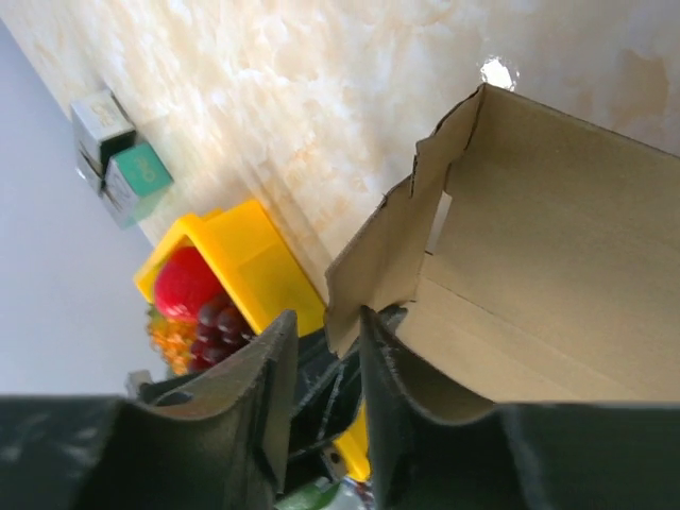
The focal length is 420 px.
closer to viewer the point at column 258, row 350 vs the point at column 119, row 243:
point at column 258, row 350
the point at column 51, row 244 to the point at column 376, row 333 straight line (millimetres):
685
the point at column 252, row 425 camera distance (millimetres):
61
